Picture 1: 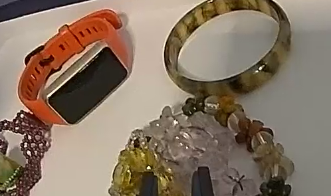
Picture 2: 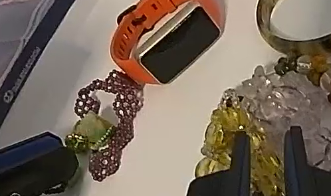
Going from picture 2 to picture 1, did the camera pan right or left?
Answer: right
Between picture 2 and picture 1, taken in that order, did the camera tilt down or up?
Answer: up
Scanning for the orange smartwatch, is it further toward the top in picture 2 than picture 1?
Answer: yes
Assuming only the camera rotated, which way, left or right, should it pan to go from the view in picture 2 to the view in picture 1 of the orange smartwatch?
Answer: right
